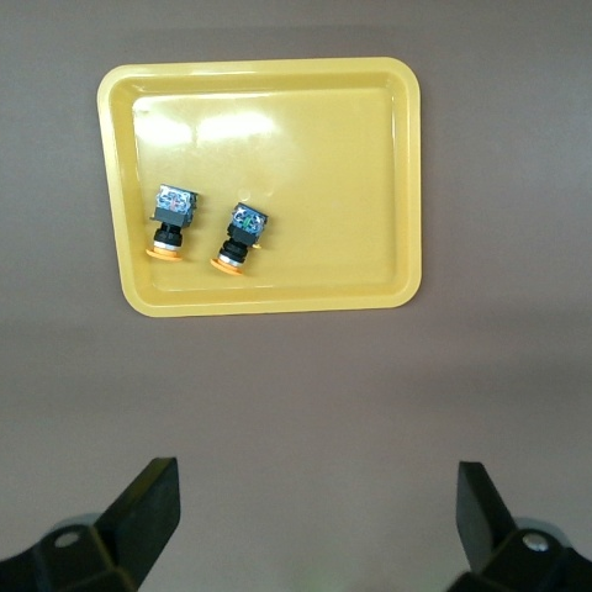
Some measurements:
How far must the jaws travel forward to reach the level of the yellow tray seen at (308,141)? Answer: 39.1 centimeters
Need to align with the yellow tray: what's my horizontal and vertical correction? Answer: 3.6 centimeters to the left; 19.0 centimeters up
